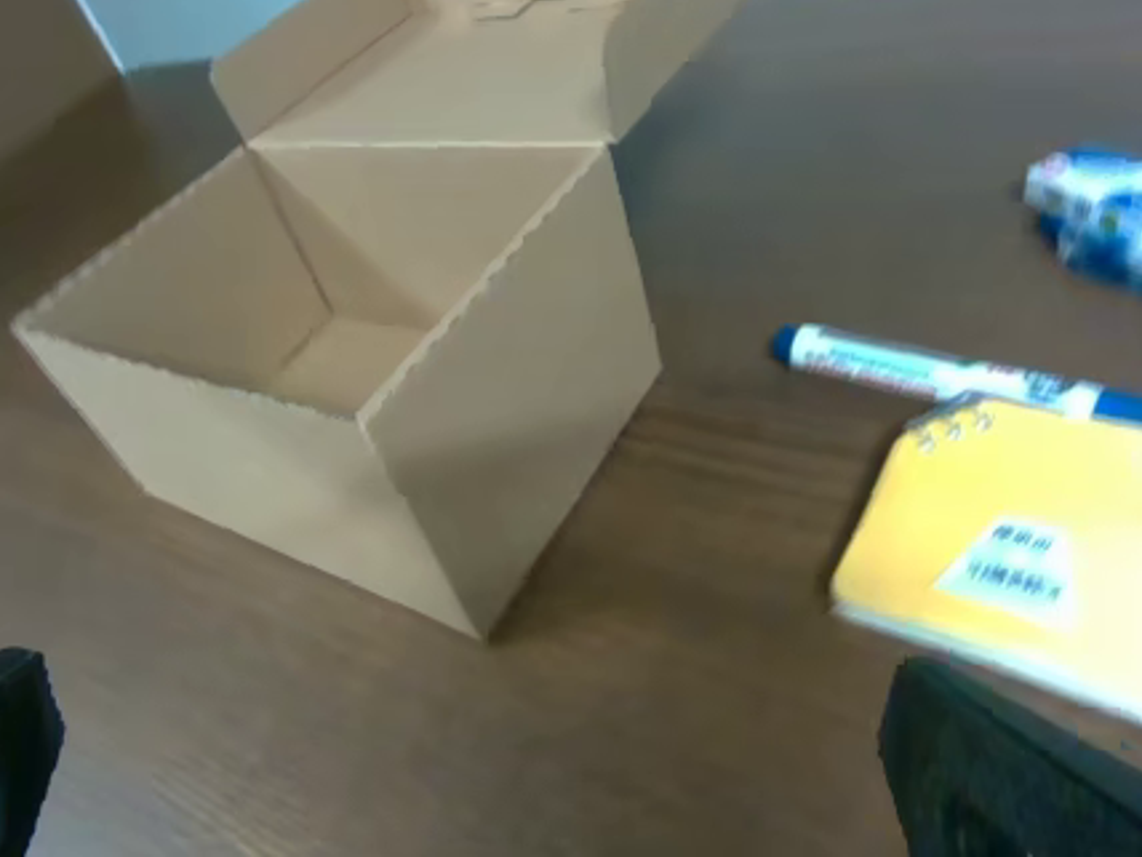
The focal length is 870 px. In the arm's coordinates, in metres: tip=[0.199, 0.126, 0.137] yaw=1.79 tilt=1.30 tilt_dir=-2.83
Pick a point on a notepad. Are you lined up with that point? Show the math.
Notepad: at (1041, 537)
Spot straight below the gripper: below the image
Offset right in the image: about 0.109 m
Offset up in the image: about 0.095 m
Image right, in the arm's axes = (cos(yaw), sin(yaw)) = (cos(1.79), sin(1.79)) = (-0.217, 0.976)
Image up, in the arm's axes = (-sin(yaw), cos(yaw)) = (-0.976, -0.217)
Move = offset right * image right + offset up * image up = 0.109 * (-0.217, 0.976) + 0.095 * (-0.976, -0.217) = (-0.116, 0.086) m
New position = tip + move = (0.199, 0.126) + (-0.116, 0.086) = (0.083, 0.212) m
Length of the move = sqrt((-0.116)^2 + 0.086^2) = 0.144 m
Lined up (within 0.02 m)? 0.144 >= 0.02, so no
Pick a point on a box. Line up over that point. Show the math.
Box: at (348, 351)
Spot straight below the gripper: below the image
Offset right in the image: about -0.121 m
Offset up in the image: about 0.283 m
Image right, in the arm's axes = (cos(yaw), sin(yaw)) = (cos(1.79), sin(1.79)) = (-0.217, 0.976)
Image up, in the arm's axes = (-sin(yaw), cos(yaw)) = (-0.976, -0.217)
Move = offset right * image right + offset up * image up = -0.121 * (-0.217, 0.976) + 0.283 * (-0.976, -0.217) = (-0.250, -0.180) m
New position = tip + move = (0.199, 0.126) + (-0.250, -0.180) = (-0.051, -0.054) m
Length of the move = sqrt((-0.250)^2 + (-0.180)^2) = 0.308 m
Lined up before the move (within 0.02 m)? 0.308 >= 0.02, so no
